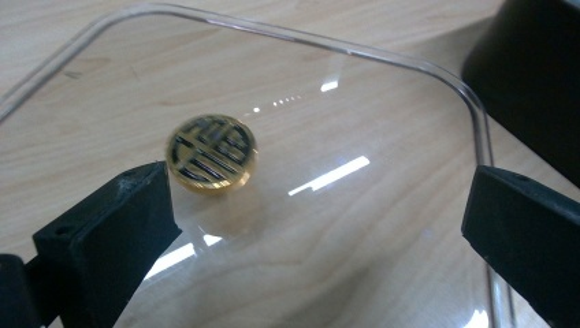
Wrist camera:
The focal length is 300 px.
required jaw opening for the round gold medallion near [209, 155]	3 centimetres
